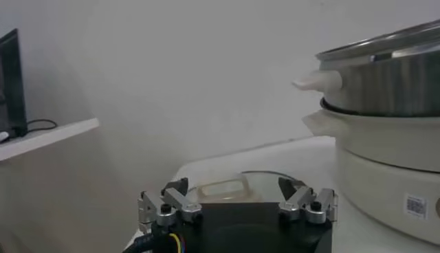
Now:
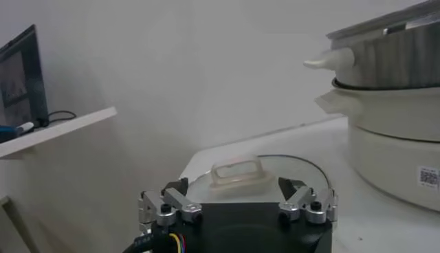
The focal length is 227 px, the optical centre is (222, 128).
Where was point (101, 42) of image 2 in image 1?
[88, 50]
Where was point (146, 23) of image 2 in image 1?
[136, 32]
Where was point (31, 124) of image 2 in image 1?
[6, 134]
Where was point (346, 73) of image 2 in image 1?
[333, 95]
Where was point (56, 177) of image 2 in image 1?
[34, 187]
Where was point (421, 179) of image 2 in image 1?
[408, 208]
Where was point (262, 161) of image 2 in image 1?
[248, 180]
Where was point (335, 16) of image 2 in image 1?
[324, 34]
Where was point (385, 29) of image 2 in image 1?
[372, 56]
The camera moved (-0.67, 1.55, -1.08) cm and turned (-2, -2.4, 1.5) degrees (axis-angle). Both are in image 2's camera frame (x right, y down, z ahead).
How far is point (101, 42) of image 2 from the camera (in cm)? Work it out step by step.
Same point in image 1: (88, 50)
Lens distortion: small
Corrected for the turn = (88, 50) rotated by (2, 2.4, -1.5) degrees = (97, 46)
Shift in x = 97 - 101 = -4 px, too small to triangulate
Depth ≈ 67.7 cm
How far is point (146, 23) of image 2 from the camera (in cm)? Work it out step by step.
Same point in image 1: (136, 32)
Lens distortion: small
Corrected for the turn = (136, 32) rotated by (2, 2.4, -1.5) degrees = (143, 26)
Shift in x = 143 - 146 = -3 px, too small to triangulate
Depth ≈ 63.4 cm
